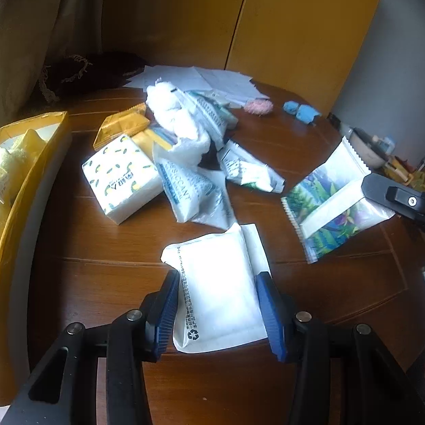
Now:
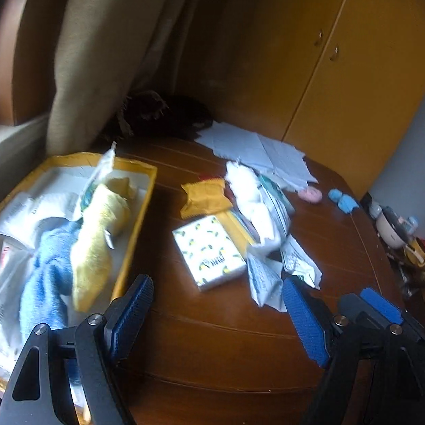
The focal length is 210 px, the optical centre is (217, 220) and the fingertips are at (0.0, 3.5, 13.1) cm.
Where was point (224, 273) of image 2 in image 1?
[133, 190]
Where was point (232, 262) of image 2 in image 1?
[143, 175]
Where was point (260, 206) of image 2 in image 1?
[181, 112]
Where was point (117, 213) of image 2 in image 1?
[7, 167]
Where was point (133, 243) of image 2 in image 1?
[23, 189]
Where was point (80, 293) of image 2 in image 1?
out of view
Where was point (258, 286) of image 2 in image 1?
[176, 194]
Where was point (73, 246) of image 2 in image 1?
out of view
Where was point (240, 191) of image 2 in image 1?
[155, 104]
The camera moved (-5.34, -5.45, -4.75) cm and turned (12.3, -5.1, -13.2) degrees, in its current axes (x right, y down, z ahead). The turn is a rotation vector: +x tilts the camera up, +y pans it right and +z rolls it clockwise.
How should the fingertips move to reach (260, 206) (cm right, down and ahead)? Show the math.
Same point in image 1: (181, 112)
Lens distortion: too large to triangulate
Depth ≈ 25.9 cm
Right of the camera ≈ 5.3 cm
Down from the camera ≈ -1.9 cm
Offset = (right, down, depth) − fingertips = (5.3, -1.9, 25.9) − (0.0, 3.5, 13.1) = (5.3, -5.4, 12.8) cm
Between the fingers? no
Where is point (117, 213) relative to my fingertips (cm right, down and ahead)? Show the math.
Same point in image 1: (7, 167)
Lens distortion: too large to triangulate
Depth ≈ 17.6 cm
Right of the camera ≈ -9.2 cm
Down from the camera ≈ -0.7 cm
Offset = (right, down, depth) − fingertips = (-9.2, -0.7, 17.6) − (0.0, 3.5, 13.1) = (-9.2, -4.2, 4.5) cm
Between the fingers? no
